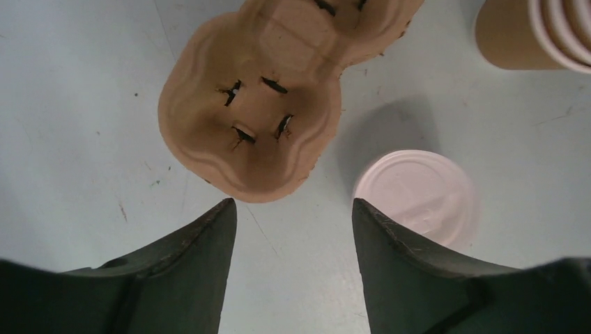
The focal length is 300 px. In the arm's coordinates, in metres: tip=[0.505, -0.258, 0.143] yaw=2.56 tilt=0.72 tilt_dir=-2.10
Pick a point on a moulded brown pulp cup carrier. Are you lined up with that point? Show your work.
Moulded brown pulp cup carrier: pixel (254, 133)
Where the gripper would land, going straight down: (297, 184)
Gap right in the picture: about -0.033 m
Gap up in the picture: about 0.031 m
Picture right, in the arm's axes = (cos(yaw), sin(yaw)) = (cos(2.56), sin(2.56)) = (-0.836, 0.549)
Picture up, in the arm's axes = (-sin(yaw), cos(yaw)) = (-0.549, -0.836)
Move = gap right * picture right + gap up * picture up = -0.033 * (-0.836, 0.549) + 0.031 * (-0.549, -0.836) = (0.011, -0.044) m
Target = tip + move = (0.505, -0.258) + (0.011, -0.044) = (0.516, -0.302) m
Distance to move = sqrt(0.011^2 + (-0.044)^2) = 0.045 m
Lined up (within 0.02 m)? 0.045 >= 0.02, so no
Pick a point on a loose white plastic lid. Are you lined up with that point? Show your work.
Loose white plastic lid: pixel (416, 196)
Where the gripper would land, going straight down: (297, 184)
Gap right in the picture: about 0.093 m
Gap up in the picture: about -0.021 m
Picture right, in the arm's axes = (cos(yaw), sin(yaw)) = (cos(2.56), sin(2.56)) = (-0.836, 0.549)
Picture up, in the arm's axes = (-sin(yaw), cos(yaw)) = (-0.549, -0.836)
Move = gap right * picture right + gap up * picture up = 0.093 * (-0.836, 0.549) + (-0.021) * (-0.549, -0.836) = (-0.066, 0.069) m
Target = tip + move = (0.505, -0.258) + (-0.066, 0.069) = (0.439, -0.189) m
Distance to move = sqrt((-0.066)^2 + 0.069^2) = 0.095 m
Lined up (within 0.02 m)? 0.095 >= 0.02, so no
